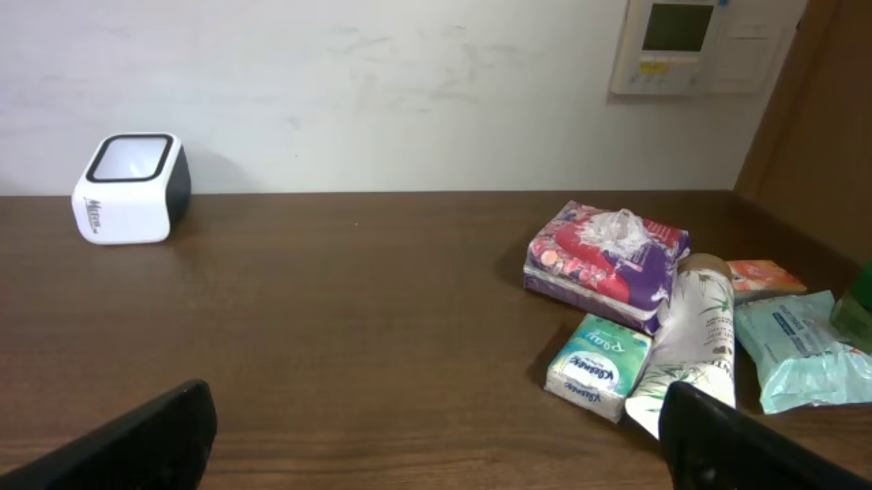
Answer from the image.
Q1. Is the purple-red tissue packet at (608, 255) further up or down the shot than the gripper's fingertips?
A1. up

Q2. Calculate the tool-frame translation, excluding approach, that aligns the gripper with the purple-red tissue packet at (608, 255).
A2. 15 cm right / 10 cm down

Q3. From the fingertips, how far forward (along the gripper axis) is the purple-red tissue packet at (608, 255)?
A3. 27 cm

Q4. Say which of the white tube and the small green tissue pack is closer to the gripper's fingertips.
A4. the small green tissue pack

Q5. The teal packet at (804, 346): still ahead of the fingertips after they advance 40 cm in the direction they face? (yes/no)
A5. no

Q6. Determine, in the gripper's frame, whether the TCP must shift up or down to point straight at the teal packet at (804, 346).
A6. down

